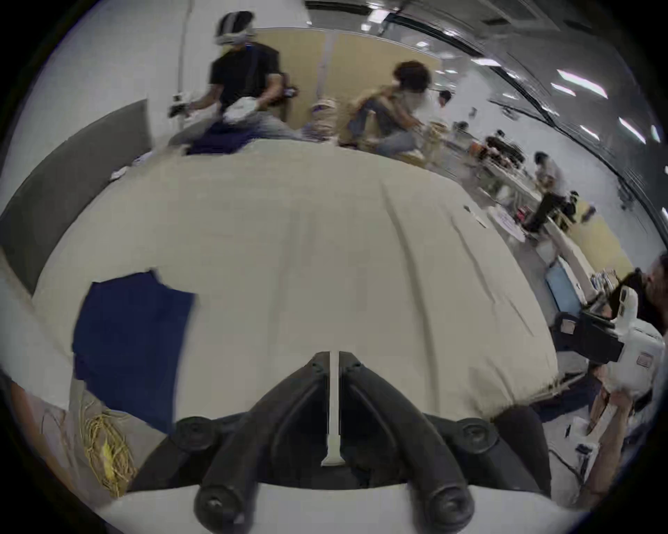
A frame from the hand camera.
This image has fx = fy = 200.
Between the spot at pixel 303,333 and the spot at pixel 447,154, the one that comes first in depth is the spot at pixel 303,333.
The spot at pixel 290,151 appears at a camera distance of 0.766 metres.
In camera coordinates, the spot at pixel 262,201 has a depth of 0.490 metres.
From the viewpoint of this photo, the spot at pixel 194,226 is 0.394 metres away.
From where the picture was taken, the spot at pixel 436,186 is about 0.844 metres away.
